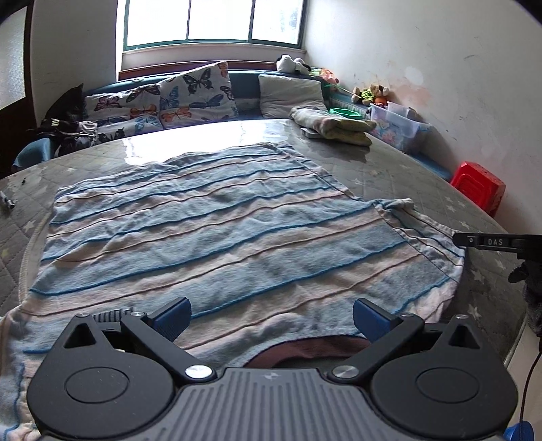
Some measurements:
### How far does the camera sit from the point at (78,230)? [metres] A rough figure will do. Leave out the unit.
0.24

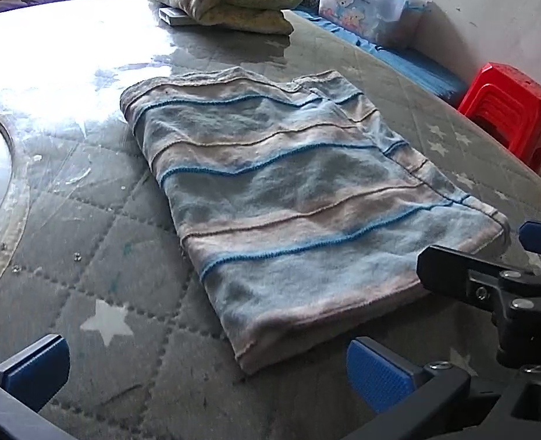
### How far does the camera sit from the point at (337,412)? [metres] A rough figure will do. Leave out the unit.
0.18

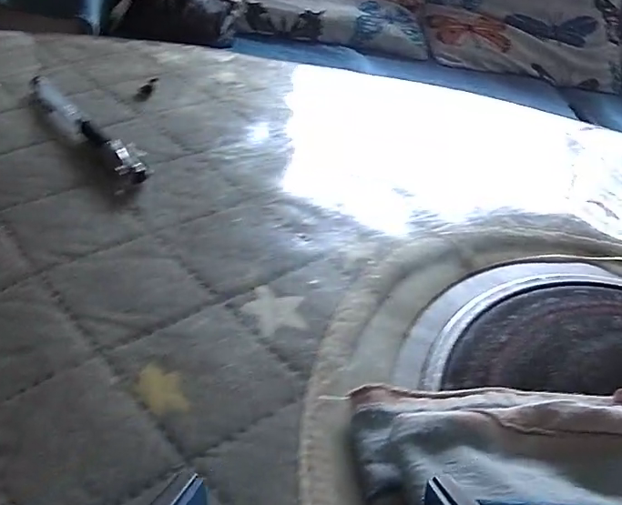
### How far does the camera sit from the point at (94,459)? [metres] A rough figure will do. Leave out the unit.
0.19

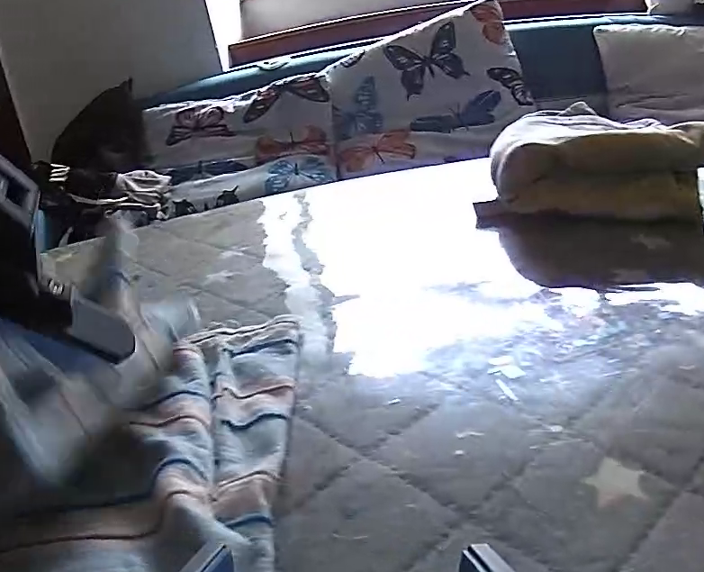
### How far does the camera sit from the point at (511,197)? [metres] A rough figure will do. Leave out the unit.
0.43

